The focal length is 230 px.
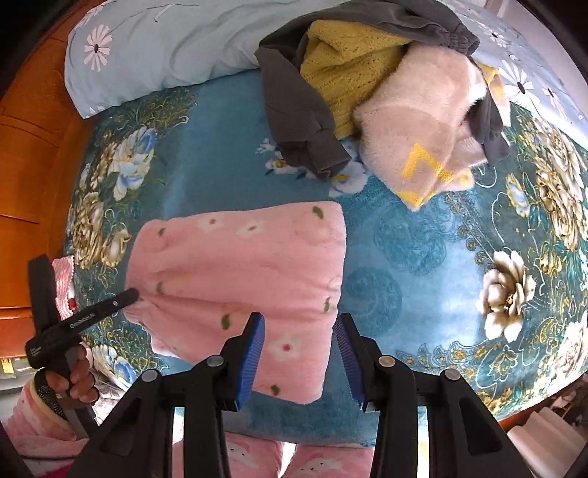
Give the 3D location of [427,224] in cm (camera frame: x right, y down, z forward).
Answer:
(19.5, -4.5, 29.9)

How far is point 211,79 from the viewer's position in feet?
1.302

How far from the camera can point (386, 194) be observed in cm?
31.6

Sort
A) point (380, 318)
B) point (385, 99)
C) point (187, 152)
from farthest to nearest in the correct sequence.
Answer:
point (187, 152), point (380, 318), point (385, 99)

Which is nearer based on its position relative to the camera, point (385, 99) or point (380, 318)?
point (385, 99)

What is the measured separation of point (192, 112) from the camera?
38.9cm

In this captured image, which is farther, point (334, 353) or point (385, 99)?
point (334, 353)

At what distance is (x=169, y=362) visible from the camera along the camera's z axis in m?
0.340

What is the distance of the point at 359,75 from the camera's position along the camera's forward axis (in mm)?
226

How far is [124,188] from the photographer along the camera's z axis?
40.2 cm

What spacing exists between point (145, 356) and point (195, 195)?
34.5cm

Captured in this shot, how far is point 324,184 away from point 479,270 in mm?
289

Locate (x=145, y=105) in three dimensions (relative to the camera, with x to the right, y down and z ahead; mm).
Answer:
(-434, -421, 420)

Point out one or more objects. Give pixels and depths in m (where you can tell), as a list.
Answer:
- teal floral bedspread [422,235]: 0.299 m
- dark grey garment [297,121]: 0.273 m
- wooden headboard [33,139]
- mustard yellow knit [341,70]: 0.227 m
- yellow zigzag [417,149]: 0.244 m

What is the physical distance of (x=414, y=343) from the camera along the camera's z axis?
279mm

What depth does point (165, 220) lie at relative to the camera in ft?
1.230

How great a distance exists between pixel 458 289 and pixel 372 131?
0.262m

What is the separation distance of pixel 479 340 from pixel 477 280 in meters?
0.099
